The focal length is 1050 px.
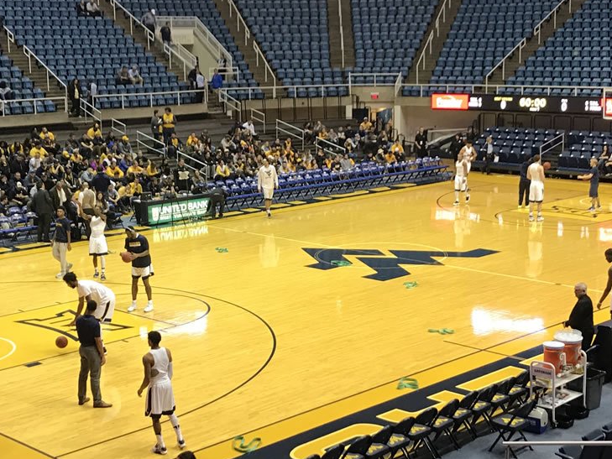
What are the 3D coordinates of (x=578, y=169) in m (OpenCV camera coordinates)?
(9.02, -1.97, 34.73)

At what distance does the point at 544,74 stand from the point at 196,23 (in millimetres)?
13320

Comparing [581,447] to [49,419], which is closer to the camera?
[581,447]

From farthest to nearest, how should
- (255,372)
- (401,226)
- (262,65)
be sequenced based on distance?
(262,65), (401,226), (255,372)

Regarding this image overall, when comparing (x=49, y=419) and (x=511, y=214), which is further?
(x=511, y=214)

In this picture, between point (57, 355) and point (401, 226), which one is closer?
point (57, 355)

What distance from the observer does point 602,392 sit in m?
13.5

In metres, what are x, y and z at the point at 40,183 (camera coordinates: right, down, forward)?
(-6.53, -1.13, 26.08)

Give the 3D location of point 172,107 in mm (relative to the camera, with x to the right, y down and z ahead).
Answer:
(-4488, -4091, 35646)

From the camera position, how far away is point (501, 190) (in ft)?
107

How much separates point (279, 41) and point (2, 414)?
30.5 metres

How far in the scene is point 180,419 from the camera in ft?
42.6

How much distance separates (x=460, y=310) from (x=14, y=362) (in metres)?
7.29

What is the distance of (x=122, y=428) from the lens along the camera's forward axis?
41.7 ft

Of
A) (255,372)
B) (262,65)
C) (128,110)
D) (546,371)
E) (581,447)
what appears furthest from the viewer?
(262,65)

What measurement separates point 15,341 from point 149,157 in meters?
16.2

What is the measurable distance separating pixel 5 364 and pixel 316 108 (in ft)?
85.4

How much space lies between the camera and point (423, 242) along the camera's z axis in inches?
941

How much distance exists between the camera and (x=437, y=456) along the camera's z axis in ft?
38.0

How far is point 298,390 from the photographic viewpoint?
14.0m

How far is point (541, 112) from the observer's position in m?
36.0

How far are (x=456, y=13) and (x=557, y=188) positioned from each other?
13039 millimetres

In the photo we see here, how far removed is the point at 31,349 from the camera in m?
16.2
